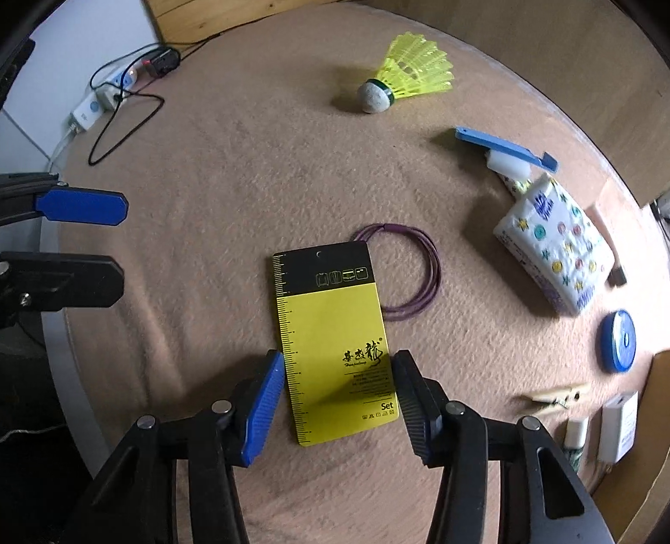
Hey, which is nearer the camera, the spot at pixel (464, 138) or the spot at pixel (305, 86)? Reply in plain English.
In the comparison between the spot at pixel (464, 138) and the spot at pixel (305, 86), the closer to the camera is the spot at pixel (464, 138).
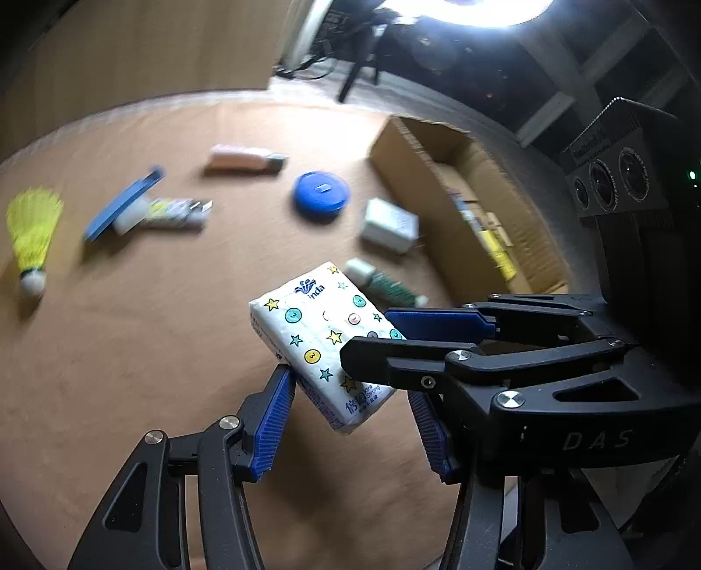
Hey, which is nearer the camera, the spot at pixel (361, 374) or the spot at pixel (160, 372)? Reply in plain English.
In the comparison between the spot at pixel (361, 374) and the spot at pixel (160, 372), the closer to the camera is the spot at pixel (361, 374).
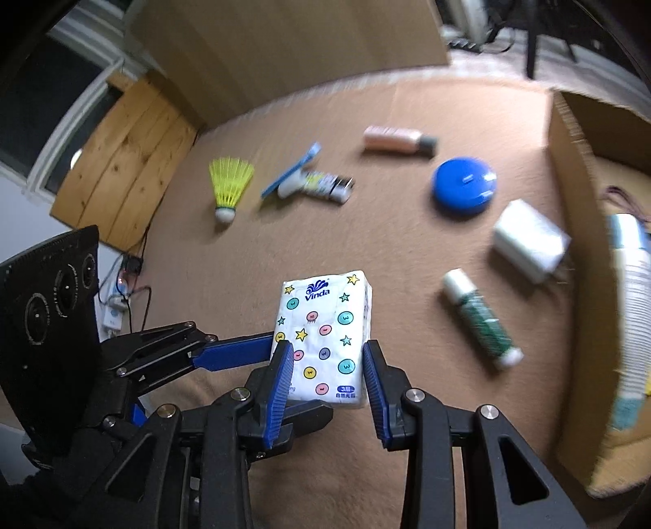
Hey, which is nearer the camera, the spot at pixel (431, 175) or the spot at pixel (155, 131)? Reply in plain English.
In the comparison between the spot at pixel (431, 175) and the spot at pixel (155, 131), the closer to the camera is the spot at pixel (431, 175).
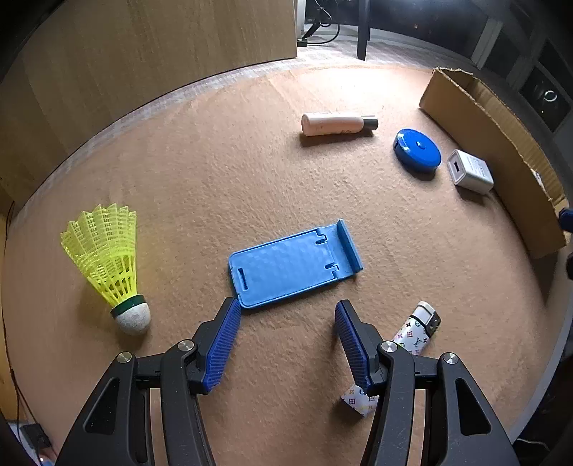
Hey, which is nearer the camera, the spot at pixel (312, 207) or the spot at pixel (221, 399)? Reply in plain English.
In the comparison between the spot at pixel (312, 207) and the spot at pixel (221, 399), the closer to the camera is the spot at pixel (221, 399).
